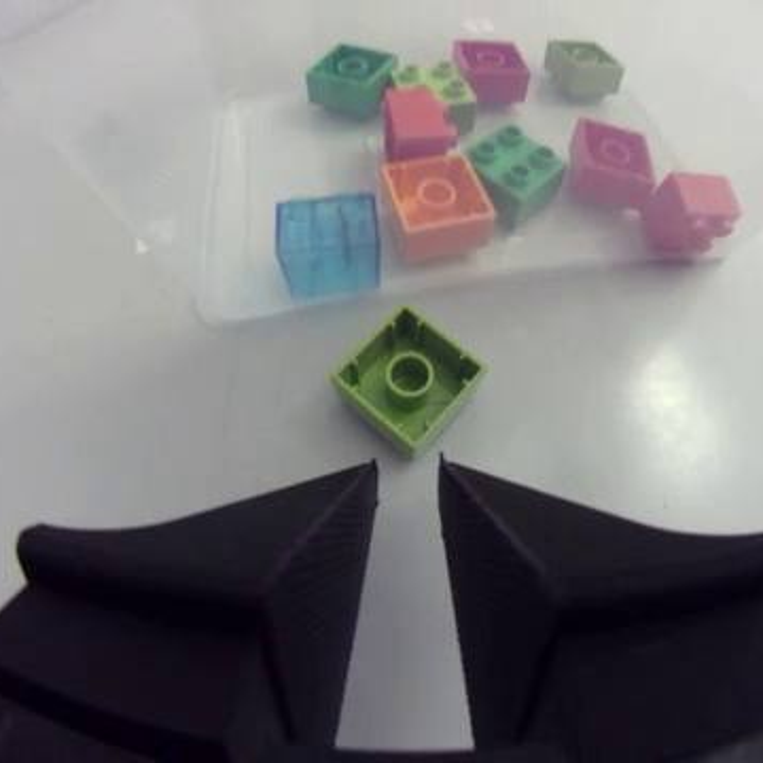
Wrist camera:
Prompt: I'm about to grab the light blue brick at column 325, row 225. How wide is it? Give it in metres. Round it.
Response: approximately 0.03 m

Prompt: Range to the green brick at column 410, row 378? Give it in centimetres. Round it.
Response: approximately 14 cm

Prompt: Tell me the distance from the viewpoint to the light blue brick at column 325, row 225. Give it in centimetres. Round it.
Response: approximately 14 cm

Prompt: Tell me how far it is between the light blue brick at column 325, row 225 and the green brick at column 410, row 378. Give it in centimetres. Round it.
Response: approximately 5 cm

